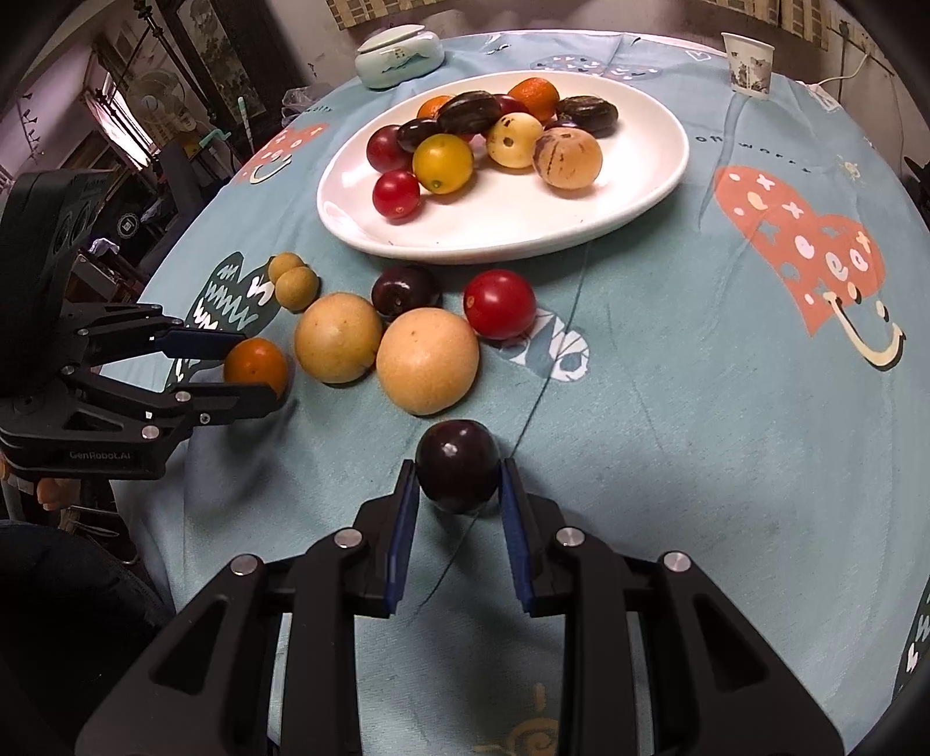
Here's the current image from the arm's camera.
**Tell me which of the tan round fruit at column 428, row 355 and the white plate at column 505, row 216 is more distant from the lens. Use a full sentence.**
Comparing the white plate at column 505, row 216 and the tan round fruit at column 428, row 355, the more distant object is the white plate.

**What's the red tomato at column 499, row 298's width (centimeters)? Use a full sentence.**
From the image, the width of the red tomato at column 499, row 298 is estimated at 3.0 cm.

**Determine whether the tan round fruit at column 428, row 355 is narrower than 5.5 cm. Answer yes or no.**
yes

